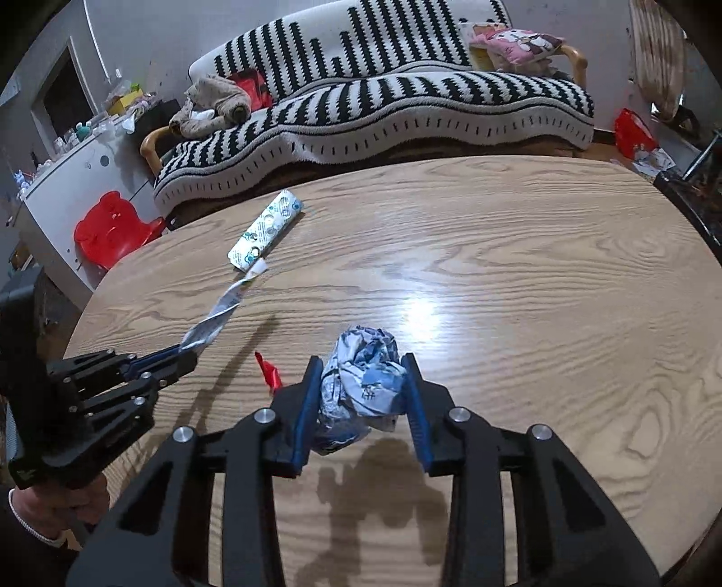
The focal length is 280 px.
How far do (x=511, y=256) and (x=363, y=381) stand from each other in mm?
189

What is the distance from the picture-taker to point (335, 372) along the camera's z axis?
11.0cm

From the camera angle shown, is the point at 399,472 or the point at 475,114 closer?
the point at 399,472

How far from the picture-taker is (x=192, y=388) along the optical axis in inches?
8.11

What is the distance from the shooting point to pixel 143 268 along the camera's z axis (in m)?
0.380

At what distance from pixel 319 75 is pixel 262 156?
0.578m

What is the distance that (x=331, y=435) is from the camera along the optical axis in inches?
3.90

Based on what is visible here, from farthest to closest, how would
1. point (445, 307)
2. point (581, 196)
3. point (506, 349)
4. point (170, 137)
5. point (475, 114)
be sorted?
1. point (170, 137)
2. point (475, 114)
3. point (581, 196)
4. point (445, 307)
5. point (506, 349)

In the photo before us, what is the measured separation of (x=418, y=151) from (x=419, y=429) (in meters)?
0.797

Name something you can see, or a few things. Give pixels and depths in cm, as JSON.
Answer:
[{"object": "crumpled paper ball", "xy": [363, 384], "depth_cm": 9.9}]

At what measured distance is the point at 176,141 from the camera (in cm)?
84.7

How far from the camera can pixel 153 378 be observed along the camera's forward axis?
136mm

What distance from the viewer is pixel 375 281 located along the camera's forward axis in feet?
0.771

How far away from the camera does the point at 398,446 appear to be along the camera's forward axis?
0.149m

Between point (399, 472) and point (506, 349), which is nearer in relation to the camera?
point (399, 472)

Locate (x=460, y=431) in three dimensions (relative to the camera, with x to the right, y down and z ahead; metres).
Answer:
(0.028, 0.039, 0.069)

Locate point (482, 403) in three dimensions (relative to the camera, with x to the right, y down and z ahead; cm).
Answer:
(7.5, 6.8, 15.3)

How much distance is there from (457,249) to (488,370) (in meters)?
0.117
